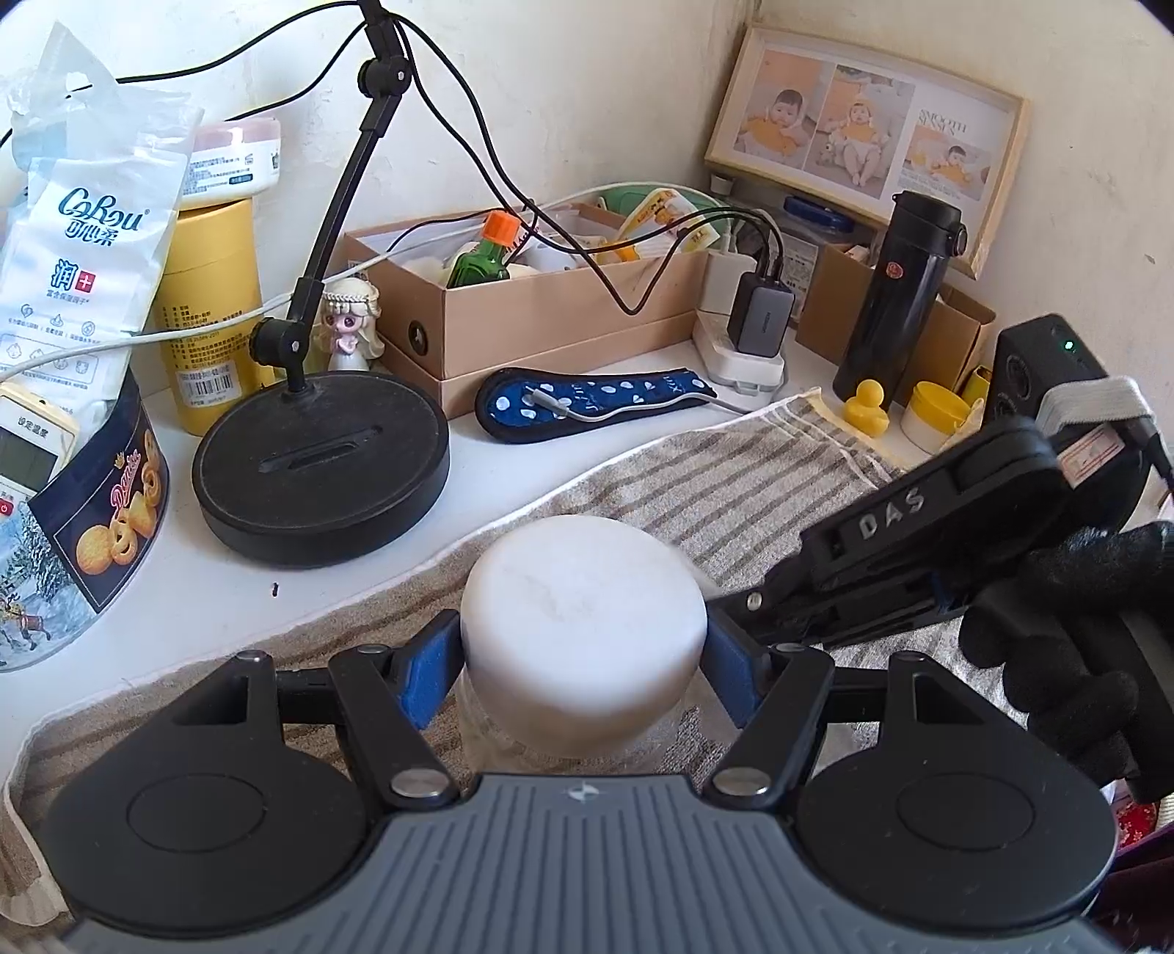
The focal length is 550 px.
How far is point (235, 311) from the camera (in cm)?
28.9
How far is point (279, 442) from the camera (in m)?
0.285
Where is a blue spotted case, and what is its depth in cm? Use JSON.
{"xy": [588, 401], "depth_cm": 39.2}
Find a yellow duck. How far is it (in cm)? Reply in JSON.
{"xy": [866, 408], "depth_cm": 43.0}
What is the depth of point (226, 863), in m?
0.040
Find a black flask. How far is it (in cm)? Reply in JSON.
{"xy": [903, 294], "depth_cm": 39.1}
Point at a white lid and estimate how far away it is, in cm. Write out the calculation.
Pixel: (584, 617)
Edges: (464, 650), (705, 620)
Apparent span = √((705 - 464)² + (650 - 620)²) = 243 px
Real span ≈ 5.5 cm
Distance = focal length × real span / apparent span = 550 × 5.5 / 243 = 12.4 cm
